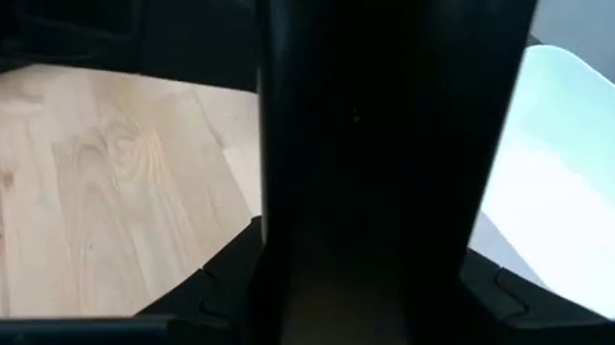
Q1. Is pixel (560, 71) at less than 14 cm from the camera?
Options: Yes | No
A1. No

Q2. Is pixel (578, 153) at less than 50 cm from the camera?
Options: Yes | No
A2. Yes

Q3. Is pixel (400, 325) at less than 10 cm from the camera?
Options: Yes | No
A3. Yes

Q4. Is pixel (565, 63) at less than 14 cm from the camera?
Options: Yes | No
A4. No

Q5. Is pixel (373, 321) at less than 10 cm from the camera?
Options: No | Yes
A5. Yes

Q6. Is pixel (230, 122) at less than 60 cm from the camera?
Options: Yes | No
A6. Yes

